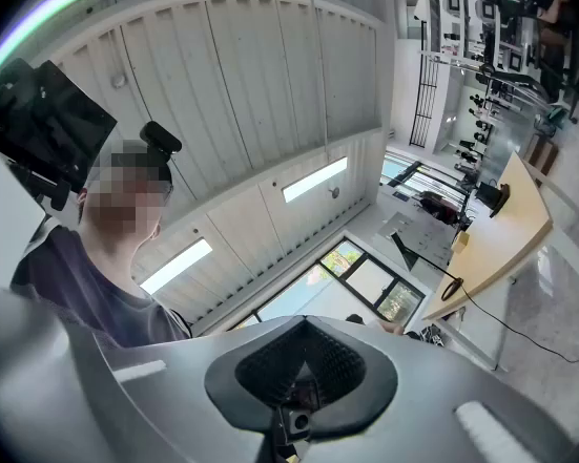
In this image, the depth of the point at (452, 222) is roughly 2.36 m.
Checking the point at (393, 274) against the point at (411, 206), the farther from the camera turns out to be the point at (411, 206).
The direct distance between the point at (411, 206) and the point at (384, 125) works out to 2.23 m.
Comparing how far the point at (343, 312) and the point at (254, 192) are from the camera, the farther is the point at (343, 312).
